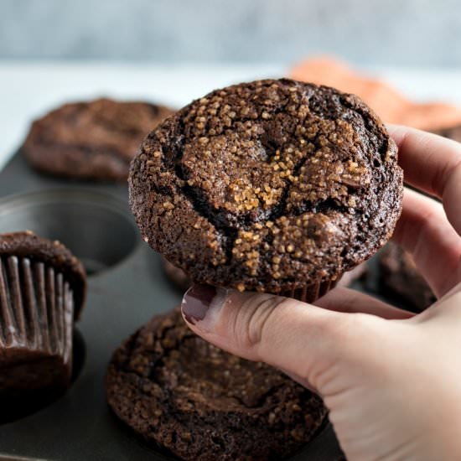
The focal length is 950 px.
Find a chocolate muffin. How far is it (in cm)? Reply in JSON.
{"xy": [267, 187], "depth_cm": 28.7}
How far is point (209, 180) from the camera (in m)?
0.289
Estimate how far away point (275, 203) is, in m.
0.285
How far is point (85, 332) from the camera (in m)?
0.375
